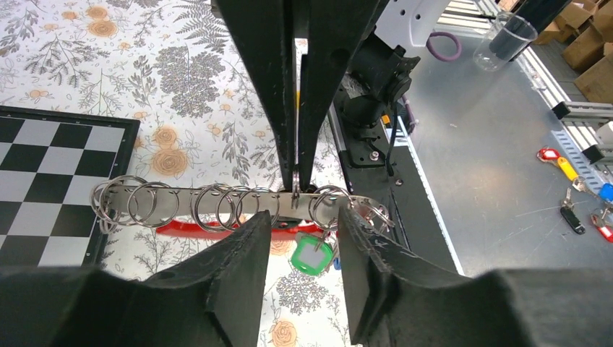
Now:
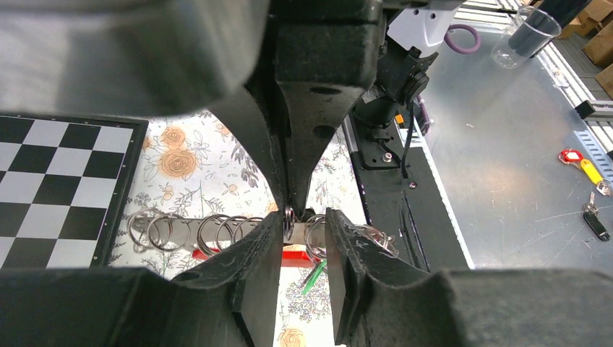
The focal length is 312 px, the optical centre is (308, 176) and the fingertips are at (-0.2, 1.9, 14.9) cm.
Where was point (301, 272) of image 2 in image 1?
[292, 267]
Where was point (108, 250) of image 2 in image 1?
[100, 247]
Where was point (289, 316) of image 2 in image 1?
[280, 309]
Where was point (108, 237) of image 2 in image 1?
[100, 234]
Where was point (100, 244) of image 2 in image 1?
[92, 241]
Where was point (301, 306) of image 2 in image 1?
[291, 299]
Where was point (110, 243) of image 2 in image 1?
[102, 240]
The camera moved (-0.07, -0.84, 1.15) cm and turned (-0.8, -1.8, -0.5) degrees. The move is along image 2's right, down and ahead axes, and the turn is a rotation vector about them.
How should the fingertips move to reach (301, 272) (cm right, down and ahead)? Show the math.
In image 1: (292, 267)
Lens distortion: small, but the parallax is too slight for a reliable depth
Depth ~ 35.7 cm
Right of the camera = (x - centre x) * depth / focal length = (301 - 308) * 35.7 / 312 = -0.8 cm
Down from the camera = (y - centre y) * depth / focal length = (272 - 176) * 35.7 / 312 = 11.0 cm
Offset = (right, down, depth) - fingertips = (-0.8, 11.0, 35.7) - (-0.2, 1.9, 14.9) = (-0.6, 9.1, 20.8) cm
Would the fingertips close on that exact spot? no
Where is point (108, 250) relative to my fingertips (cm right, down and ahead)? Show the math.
In image 1: (100, 247)
Lens distortion: small
Corrected for the turn = (100, 247) rotated by (0.8, 1.8, 0.5) degrees = (114, 239)
Disparity in y = 239 - 250 = -11 px
Pixels from centre = 239 - 176 = 63 px
Depth = (focal length * move down - pixels from centre * move ahead) / disparity = (312 * (-0.84) - 63 * 1.15) / (-11) = (-262.08 - 72.45) / (-11) = -334.53 / (-11) = 30.4 cm
Right of the camera ~ -19.7 cm
Down from the camera ~ 7.3 cm
Offset = (right, down, depth) - fingertips = (-19.7, 7.3, 30.4) - (-0.2, 1.9, 14.9) = (-19.5, 5.4, 15.5) cm
Would the fingertips close on that exact spot? no
